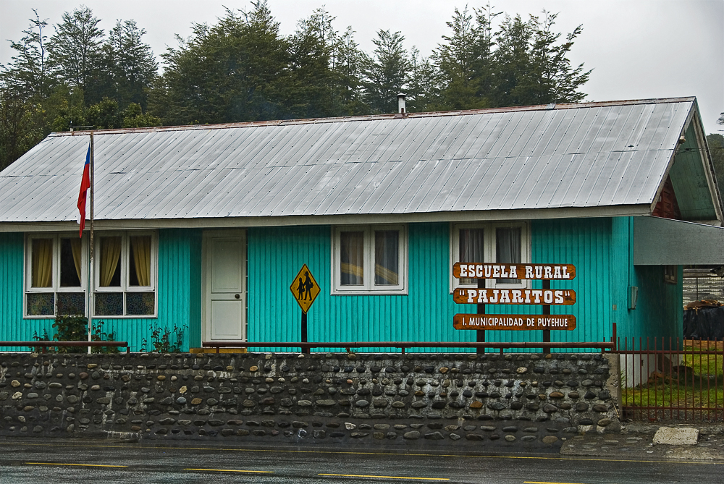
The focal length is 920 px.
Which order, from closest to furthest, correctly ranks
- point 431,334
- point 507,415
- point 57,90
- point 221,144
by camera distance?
point 507,415
point 431,334
point 221,144
point 57,90

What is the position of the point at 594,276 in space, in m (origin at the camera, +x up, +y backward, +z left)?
(-0.56, -14.88, -3.74)

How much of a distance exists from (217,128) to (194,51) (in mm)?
37948

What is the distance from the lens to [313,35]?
6162cm

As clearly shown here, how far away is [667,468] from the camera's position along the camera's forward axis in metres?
10.4

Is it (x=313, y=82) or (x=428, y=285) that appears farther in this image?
(x=313, y=82)

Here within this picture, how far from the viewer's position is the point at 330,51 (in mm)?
65312

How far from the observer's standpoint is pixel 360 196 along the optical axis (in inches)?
631

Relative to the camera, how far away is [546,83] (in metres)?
57.2

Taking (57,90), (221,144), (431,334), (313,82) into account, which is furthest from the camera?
(57,90)

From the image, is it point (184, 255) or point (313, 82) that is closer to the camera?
point (184, 255)

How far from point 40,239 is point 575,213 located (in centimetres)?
1003

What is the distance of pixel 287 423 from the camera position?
1308 centimetres

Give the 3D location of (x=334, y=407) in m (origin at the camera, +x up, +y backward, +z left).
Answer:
(-2.34, -13.02, 0.39)

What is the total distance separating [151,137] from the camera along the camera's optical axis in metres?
21.0

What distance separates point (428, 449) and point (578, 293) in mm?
4112

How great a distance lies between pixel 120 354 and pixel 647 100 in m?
11.1

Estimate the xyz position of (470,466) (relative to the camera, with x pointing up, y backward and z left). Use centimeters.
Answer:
(-261, -1070, -126)

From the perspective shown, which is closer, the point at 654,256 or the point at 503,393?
the point at 503,393

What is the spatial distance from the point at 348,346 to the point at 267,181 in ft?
17.1

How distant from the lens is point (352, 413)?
1295cm

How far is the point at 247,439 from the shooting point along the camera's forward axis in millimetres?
13156

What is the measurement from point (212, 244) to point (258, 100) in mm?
35655
